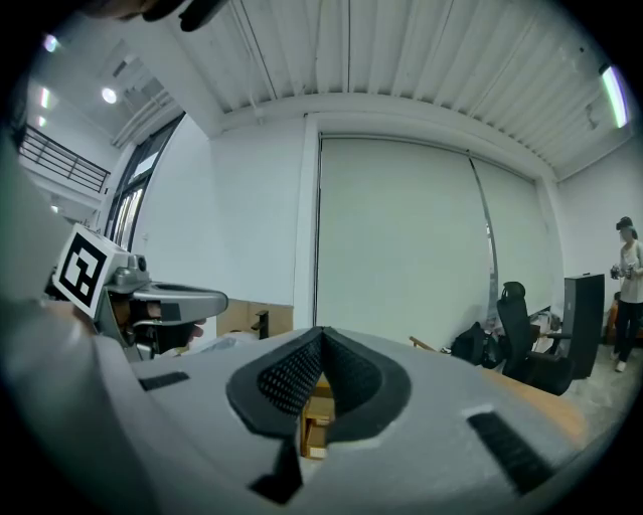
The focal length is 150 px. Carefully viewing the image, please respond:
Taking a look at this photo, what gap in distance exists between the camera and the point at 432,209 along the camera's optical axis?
1129mm

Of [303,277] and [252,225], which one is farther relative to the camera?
[252,225]

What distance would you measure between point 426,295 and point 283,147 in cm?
173.9

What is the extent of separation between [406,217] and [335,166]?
0.769 metres

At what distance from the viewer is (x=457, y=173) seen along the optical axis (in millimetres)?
1151

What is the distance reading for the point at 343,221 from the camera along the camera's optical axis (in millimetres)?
1165

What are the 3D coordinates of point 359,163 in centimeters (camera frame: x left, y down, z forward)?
(-35.0, -86.4, 123.3)

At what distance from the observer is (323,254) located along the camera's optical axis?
3.730ft

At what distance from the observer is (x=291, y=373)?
0.207 ft

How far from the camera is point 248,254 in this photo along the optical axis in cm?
102.3

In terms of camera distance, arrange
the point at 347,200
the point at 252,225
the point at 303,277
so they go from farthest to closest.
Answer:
the point at 347,200
the point at 252,225
the point at 303,277

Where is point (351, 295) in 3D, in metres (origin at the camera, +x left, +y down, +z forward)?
(-0.221, 0.278, 1.086)

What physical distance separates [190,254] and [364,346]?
1522mm

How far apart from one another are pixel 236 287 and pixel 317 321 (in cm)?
63.1

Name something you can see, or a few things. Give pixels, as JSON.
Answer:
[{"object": "wooden rack", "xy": [313, 412]}]

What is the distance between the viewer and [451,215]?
3.643ft

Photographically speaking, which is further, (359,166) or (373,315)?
(359,166)

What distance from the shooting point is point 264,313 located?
0.833 metres
